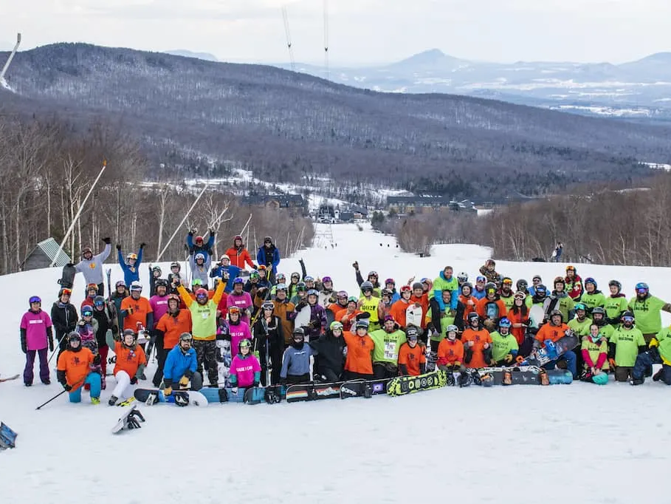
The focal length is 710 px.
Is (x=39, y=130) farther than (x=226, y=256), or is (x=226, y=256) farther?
(x=39, y=130)

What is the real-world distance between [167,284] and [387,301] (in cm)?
375

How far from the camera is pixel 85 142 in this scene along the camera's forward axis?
148ft

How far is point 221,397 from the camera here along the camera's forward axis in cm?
1009

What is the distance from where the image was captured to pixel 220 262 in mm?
14014

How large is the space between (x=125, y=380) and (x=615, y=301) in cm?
789

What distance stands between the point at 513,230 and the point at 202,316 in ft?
215

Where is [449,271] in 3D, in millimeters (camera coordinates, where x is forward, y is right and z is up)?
(12438, 1998, -342)

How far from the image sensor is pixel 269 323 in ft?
35.9

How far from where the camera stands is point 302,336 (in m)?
10.4

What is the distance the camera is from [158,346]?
11.1 meters

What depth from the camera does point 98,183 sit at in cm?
3968

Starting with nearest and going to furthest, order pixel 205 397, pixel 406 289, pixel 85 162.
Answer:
pixel 205 397
pixel 406 289
pixel 85 162

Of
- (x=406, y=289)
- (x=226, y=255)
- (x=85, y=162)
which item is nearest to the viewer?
(x=406, y=289)

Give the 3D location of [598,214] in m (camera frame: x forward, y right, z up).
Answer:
(64.68, 23.79, 3.38)

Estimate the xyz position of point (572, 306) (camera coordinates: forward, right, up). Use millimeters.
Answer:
(12392, 4113, -942)

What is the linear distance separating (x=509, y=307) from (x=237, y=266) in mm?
5687

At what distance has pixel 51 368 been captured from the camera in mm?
11921

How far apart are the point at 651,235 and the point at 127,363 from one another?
50245 millimetres

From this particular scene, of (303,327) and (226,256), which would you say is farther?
(226,256)

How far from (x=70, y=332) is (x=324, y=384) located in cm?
393

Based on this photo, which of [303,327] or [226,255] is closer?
[303,327]

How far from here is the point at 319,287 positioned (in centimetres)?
1300
